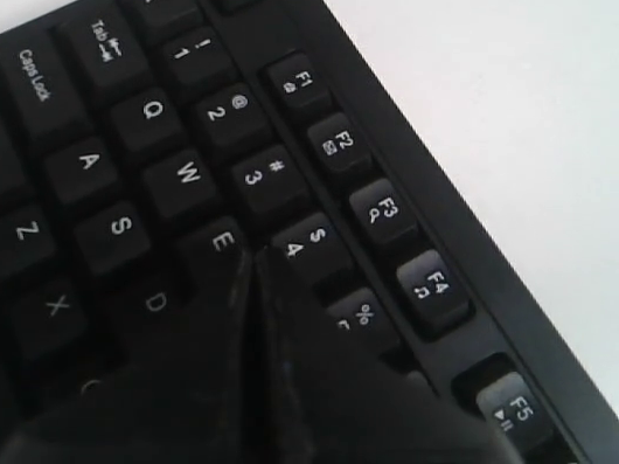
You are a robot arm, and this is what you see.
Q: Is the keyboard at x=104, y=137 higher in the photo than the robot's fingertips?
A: Yes
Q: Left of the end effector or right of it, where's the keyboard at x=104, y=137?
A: Left
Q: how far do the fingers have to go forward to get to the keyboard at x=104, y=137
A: About 0.035 m
